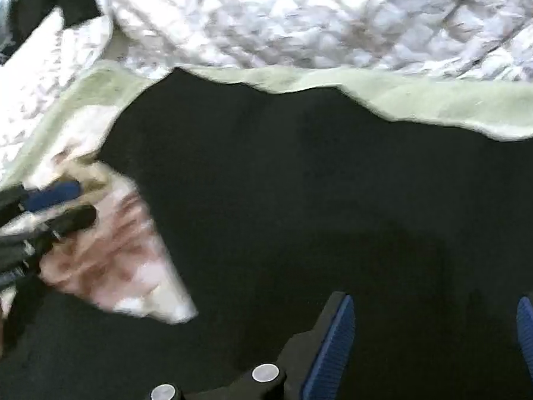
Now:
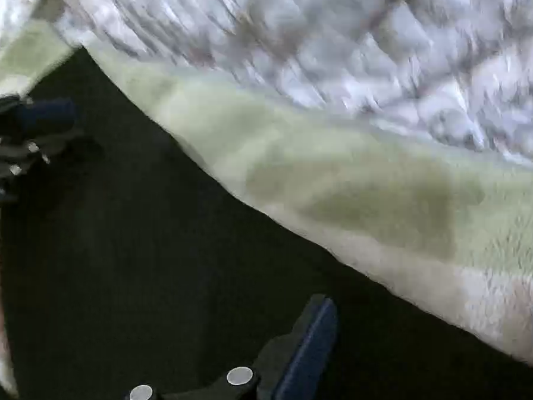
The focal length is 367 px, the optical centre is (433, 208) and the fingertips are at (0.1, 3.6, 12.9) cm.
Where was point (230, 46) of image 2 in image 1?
[334, 50]
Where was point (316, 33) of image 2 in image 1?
[412, 29]
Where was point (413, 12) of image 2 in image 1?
[471, 9]
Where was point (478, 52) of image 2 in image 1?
[513, 27]
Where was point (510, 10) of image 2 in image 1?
[526, 0]
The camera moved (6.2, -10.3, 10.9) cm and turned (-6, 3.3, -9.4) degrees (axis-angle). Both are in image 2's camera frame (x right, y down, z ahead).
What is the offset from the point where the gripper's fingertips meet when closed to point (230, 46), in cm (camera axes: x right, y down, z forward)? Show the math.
Match in image 1: (334, 50)
Lens distortion: too large to triangulate
Depth ~ 22.0 cm
Right of the camera ~ -15.0 cm
Down from the camera ~ -11.9 cm
Offset = (right, down, depth) - fingertips = (-15.0, -11.9, 22.0) - (0.1, 3.6, 12.9) = (-15.1, -15.5, 9.1) cm
Is that point where the fingertips would close? no
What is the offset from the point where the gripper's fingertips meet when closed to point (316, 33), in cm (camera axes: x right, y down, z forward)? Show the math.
Match in image 1: (412, 29)
Lens distortion: too large to triangulate
Depth ~ 19.7 cm
Right of the camera ~ -7.1 cm
Down from the camera ~ -10.7 cm
Offset = (right, down, depth) - fingertips = (-7.1, -10.7, 19.7) - (0.1, 3.6, 12.9) = (-7.2, -14.3, 6.8) cm
Is that point where the fingertips would close? no
